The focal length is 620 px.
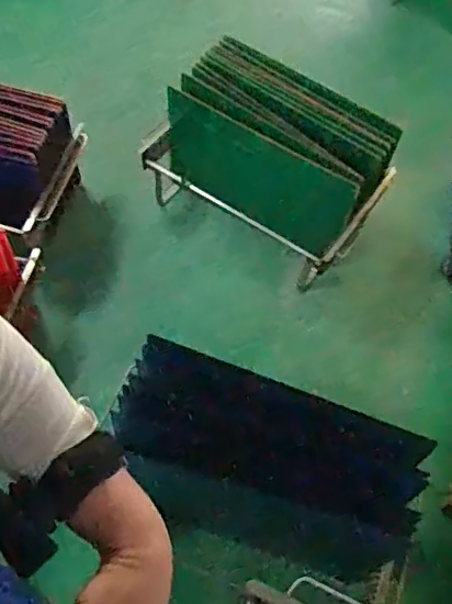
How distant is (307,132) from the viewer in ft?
6.033

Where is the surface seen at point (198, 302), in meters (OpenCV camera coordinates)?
(-0.087, 0.002, 1.895)

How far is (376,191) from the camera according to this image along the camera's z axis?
1.825 m

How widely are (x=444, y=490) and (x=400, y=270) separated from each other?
76.7cm

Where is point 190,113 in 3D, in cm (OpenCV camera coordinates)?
(-10.9, -57.2, 188.4)

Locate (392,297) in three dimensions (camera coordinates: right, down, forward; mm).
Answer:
(563, -16, 2109)

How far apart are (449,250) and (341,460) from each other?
1.029 m

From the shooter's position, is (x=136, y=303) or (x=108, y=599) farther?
(x=136, y=303)

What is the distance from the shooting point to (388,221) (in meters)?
2.278

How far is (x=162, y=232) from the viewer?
6.769ft

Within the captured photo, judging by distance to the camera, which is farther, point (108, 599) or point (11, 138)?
point (11, 138)

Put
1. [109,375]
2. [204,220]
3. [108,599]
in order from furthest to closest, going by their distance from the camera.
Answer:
[204,220], [109,375], [108,599]

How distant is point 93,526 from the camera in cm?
41.9

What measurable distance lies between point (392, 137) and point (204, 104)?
1.836 feet

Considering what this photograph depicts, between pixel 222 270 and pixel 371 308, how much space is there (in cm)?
55.4

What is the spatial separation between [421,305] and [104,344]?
3.412 ft

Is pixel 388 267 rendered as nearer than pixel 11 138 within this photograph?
No

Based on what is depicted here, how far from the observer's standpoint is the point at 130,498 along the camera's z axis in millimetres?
432

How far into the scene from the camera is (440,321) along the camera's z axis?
1.999 meters

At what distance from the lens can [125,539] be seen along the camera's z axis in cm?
41.8

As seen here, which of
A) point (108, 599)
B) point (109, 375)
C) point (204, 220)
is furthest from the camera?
point (204, 220)

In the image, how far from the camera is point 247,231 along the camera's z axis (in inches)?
79.27

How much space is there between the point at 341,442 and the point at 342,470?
0.194 feet
